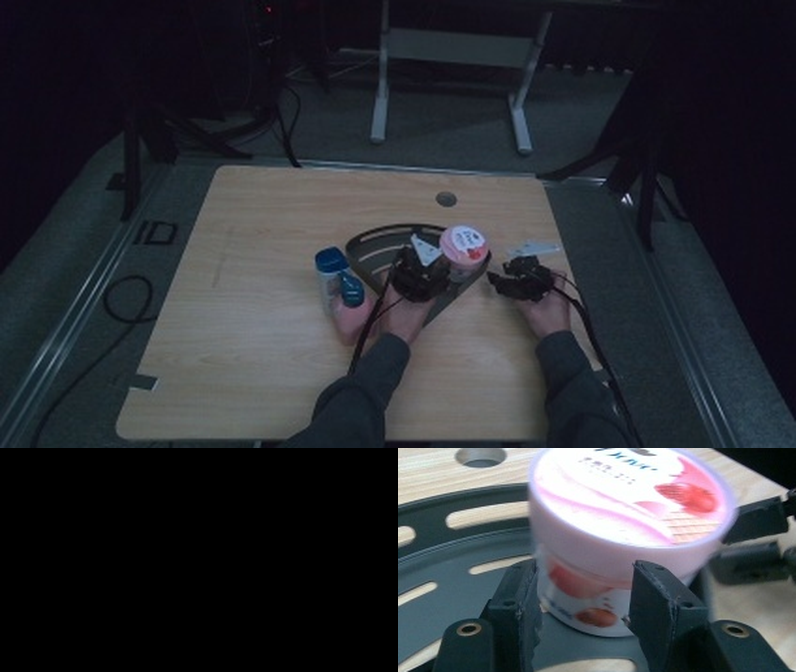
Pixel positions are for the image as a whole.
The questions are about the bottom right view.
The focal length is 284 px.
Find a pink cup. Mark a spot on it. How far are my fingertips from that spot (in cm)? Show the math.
Where the fingertips would meet: pixel (583, 593), depth ≈ 11.4 cm
Pink cup: pixel (628, 516), depth ≈ 11.4 cm
Ahead = object depth - fingertip depth = 11.4 - 11.4 = 0.0 cm
Right of the fingertips ≈ 1.8 cm
Down from the fingertips ≈ -3.1 cm
Distance = √(ahead² + right² + down²) = √(0.0² + 1.8² + (-3.1)²) = 3.6 cm
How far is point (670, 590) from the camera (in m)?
0.08
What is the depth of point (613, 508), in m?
0.12
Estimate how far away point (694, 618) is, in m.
0.07
